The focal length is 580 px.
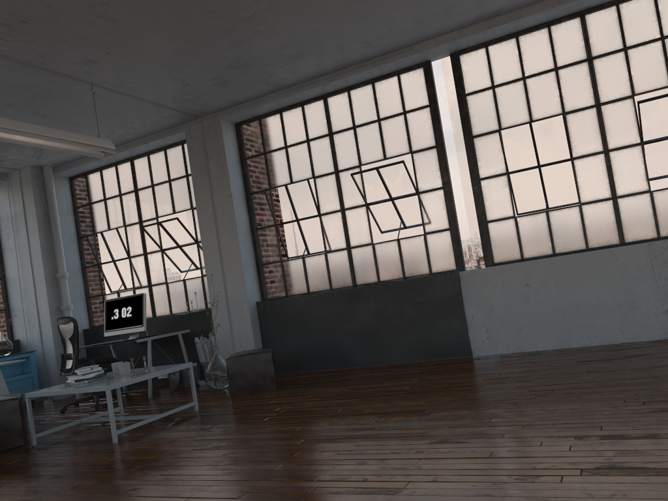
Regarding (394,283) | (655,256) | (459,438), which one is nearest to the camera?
(459,438)

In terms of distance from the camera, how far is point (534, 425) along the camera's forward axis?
319cm

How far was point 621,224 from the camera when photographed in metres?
5.45

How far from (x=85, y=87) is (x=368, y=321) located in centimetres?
378

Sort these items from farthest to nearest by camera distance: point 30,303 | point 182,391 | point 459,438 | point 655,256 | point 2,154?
1. point 30,303
2. point 2,154
3. point 182,391
4. point 655,256
5. point 459,438

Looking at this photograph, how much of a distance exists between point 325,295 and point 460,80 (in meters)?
2.76

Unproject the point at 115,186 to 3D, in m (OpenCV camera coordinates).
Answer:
(-3.12, -1.14, 8.26)

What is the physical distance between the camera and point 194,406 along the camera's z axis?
531cm

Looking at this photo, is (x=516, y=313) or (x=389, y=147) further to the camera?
(x=389, y=147)

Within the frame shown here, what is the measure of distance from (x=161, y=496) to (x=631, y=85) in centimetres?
523

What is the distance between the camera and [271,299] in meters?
7.15

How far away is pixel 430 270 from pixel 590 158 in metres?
1.92

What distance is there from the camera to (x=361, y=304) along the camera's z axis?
649 cm

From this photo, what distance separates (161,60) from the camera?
5.39 m

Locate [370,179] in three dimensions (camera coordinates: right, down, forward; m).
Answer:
(0.40, -0.95, 6.31)

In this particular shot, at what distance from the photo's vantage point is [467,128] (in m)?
6.03

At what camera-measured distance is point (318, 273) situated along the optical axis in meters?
6.89

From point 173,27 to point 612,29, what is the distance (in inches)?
158

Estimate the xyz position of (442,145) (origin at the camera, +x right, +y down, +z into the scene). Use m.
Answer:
(1.16, -1.29, 6.16)

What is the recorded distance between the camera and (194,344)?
753 cm

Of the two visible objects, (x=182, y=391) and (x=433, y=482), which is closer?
(x=433, y=482)

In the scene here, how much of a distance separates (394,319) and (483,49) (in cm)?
298

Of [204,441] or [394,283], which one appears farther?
[394,283]
